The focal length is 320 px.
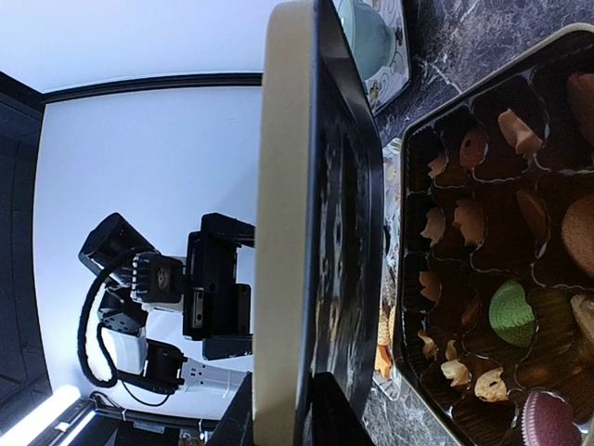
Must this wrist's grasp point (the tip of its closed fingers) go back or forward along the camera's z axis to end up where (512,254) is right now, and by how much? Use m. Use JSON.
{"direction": "forward", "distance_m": 0.026}

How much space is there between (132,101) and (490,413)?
3.319ft

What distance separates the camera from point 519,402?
98mm

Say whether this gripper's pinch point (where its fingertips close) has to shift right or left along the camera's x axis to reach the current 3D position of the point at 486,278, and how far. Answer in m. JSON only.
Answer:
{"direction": "right", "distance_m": 0.097}

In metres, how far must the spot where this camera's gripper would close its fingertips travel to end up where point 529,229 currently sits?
0.12

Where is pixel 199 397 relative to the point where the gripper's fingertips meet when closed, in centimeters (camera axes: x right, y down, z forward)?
(-26.8, 46.6, 73.7)

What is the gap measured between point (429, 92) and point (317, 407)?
11.93 inches

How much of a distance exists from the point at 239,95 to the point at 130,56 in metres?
0.33

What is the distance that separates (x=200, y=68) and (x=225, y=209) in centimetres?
39.6

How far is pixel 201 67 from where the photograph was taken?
76.5 centimetres

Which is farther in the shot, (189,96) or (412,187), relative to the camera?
(189,96)

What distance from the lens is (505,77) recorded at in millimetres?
108

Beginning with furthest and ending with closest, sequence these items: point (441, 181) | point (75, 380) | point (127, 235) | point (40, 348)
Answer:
point (40, 348) > point (75, 380) > point (127, 235) > point (441, 181)

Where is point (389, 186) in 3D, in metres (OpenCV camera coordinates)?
(0.122, -0.045, 0.372)

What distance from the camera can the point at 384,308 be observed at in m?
0.35

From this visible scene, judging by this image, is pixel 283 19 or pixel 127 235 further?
pixel 127 235

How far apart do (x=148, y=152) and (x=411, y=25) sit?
2.463ft

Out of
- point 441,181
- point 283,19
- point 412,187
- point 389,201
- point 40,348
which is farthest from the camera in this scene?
point 40,348

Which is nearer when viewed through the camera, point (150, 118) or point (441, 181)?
point (441, 181)

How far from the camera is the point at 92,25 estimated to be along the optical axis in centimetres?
49.9

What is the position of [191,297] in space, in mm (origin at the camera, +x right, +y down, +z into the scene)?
(-83, 63, 258)

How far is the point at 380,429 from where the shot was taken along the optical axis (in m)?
0.37

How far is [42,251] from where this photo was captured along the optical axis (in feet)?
2.59

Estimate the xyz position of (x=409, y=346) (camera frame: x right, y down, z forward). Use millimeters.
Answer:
(94, 95, 222)

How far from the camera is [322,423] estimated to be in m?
0.06

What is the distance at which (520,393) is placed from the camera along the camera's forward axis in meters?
0.10

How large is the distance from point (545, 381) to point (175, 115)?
36.58 inches
